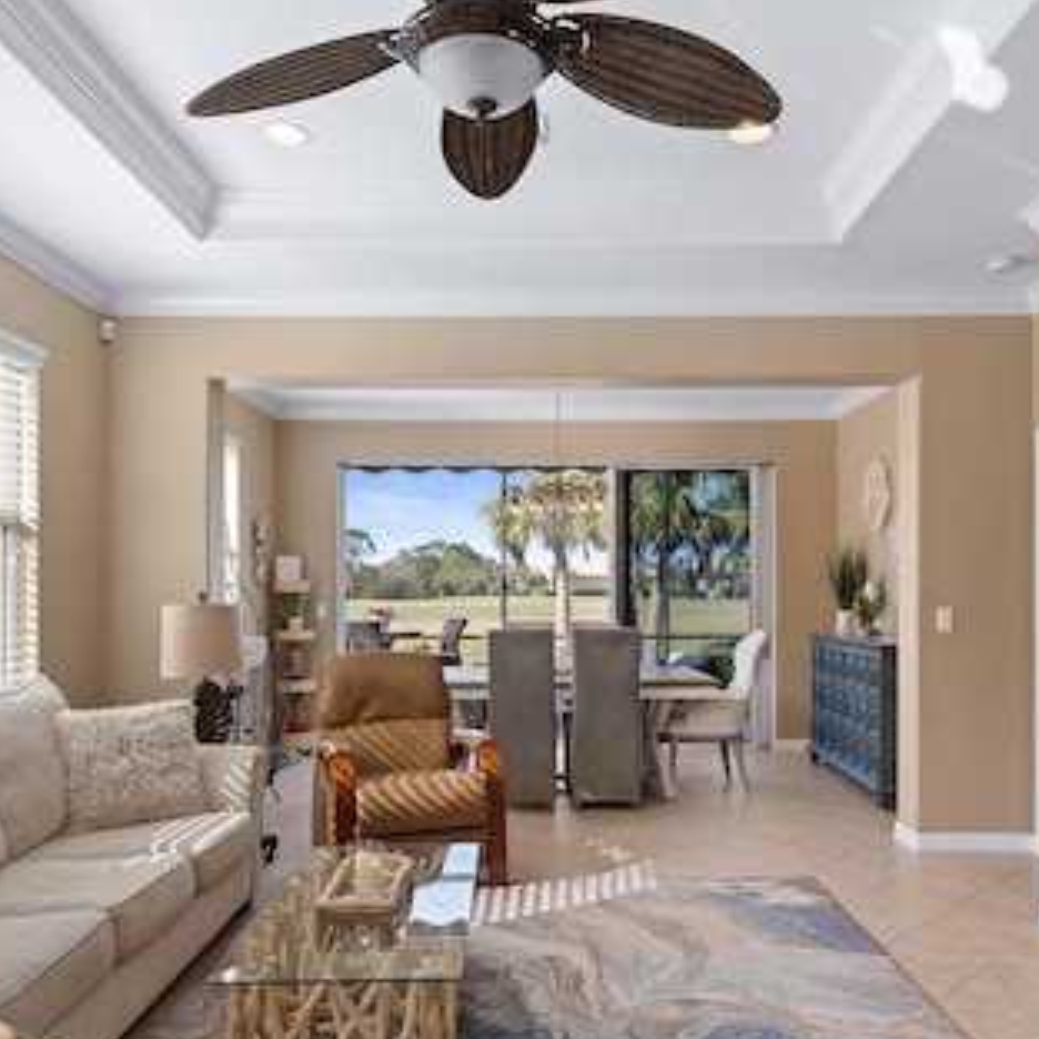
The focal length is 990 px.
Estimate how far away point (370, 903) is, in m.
2.73
